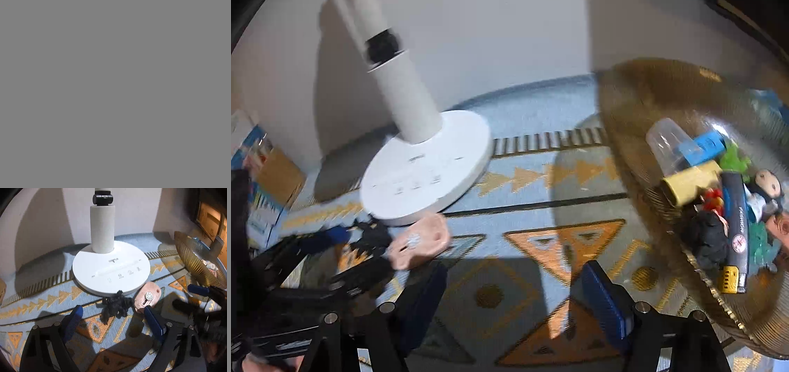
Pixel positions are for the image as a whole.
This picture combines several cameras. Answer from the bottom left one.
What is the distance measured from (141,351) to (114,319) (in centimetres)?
6.2

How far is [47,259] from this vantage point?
0.183m

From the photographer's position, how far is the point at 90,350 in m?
0.086

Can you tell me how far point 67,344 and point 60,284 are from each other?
0.357 ft

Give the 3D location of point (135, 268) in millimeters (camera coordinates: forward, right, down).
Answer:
(154, 42, -26)

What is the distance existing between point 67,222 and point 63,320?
20.8 centimetres

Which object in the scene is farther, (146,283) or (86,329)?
(146,283)

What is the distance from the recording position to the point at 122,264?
0.515 ft

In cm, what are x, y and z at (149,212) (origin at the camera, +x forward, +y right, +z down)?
(19.4, 12.0, -22.7)

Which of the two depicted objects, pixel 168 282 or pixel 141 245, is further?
pixel 141 245

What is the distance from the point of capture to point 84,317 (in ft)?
0.374

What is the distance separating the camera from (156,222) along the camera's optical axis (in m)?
0.230

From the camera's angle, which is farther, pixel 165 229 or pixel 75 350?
pixel 165 229

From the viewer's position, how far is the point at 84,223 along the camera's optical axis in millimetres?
174

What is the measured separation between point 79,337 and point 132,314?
83mm

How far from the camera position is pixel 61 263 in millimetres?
180

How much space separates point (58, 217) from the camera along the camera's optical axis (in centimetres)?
13.2
